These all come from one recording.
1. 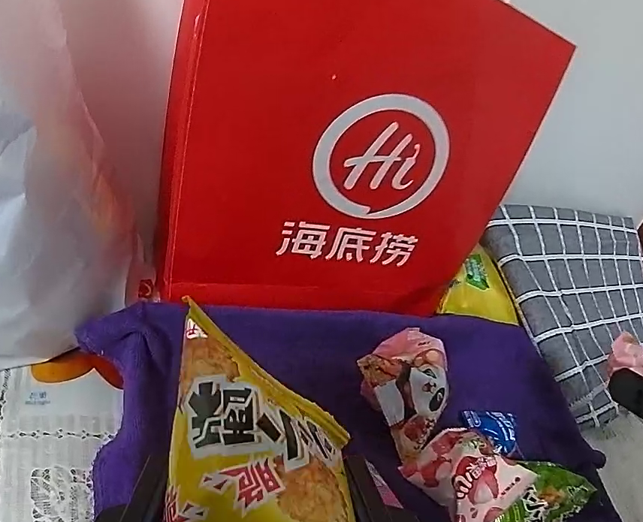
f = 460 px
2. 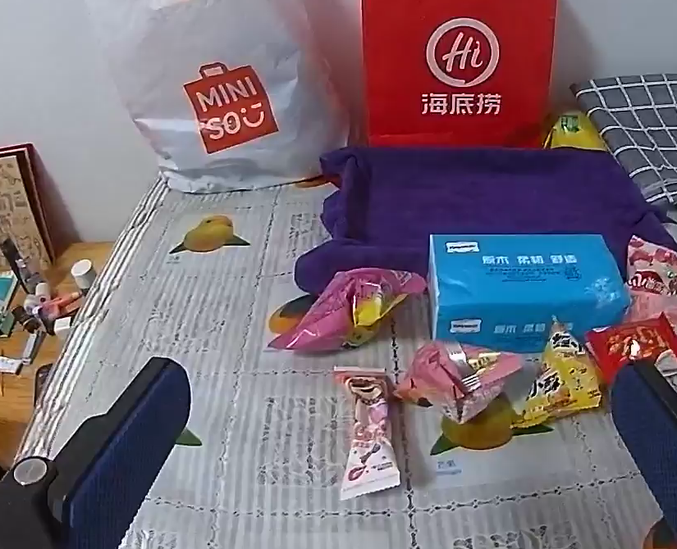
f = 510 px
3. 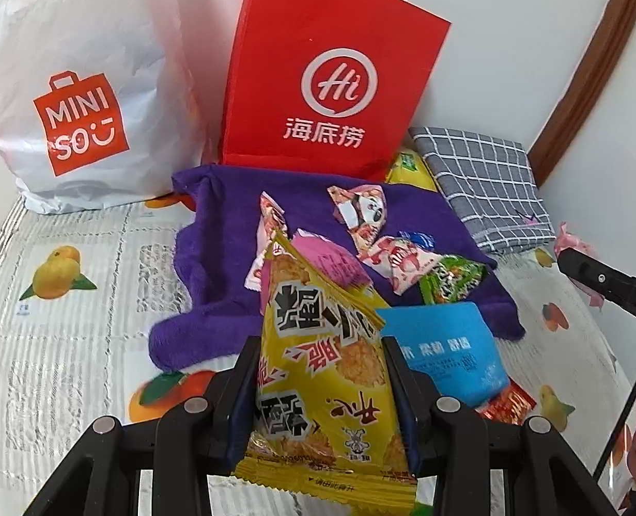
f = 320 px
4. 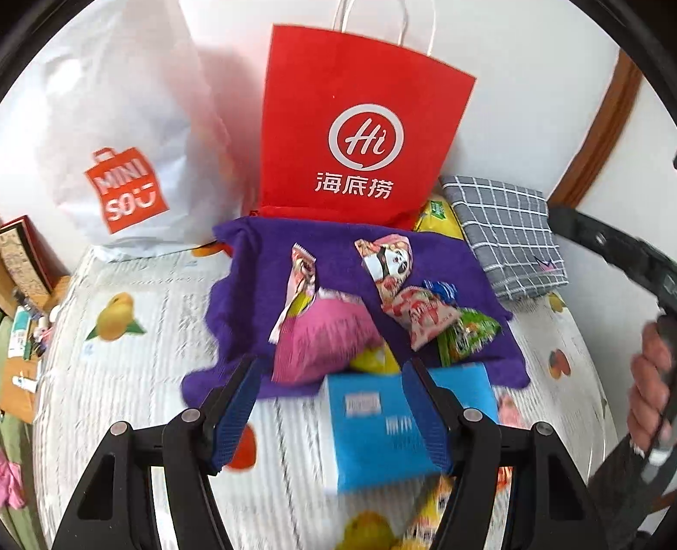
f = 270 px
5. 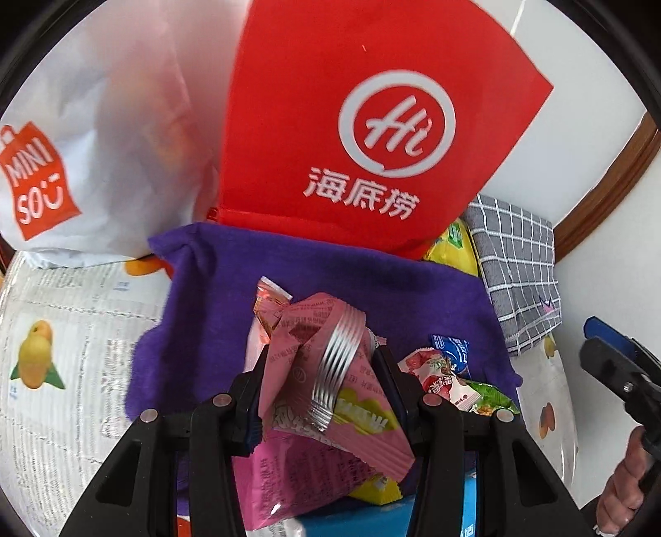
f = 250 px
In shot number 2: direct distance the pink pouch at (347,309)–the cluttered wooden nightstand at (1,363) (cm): 60
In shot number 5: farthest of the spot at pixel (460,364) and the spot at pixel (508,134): spot at pixel (460,364)
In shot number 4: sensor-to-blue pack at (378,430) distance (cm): 16
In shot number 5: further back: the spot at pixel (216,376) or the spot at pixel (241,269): spot at pixel (241,269)
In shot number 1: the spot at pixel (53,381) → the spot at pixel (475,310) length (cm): 34
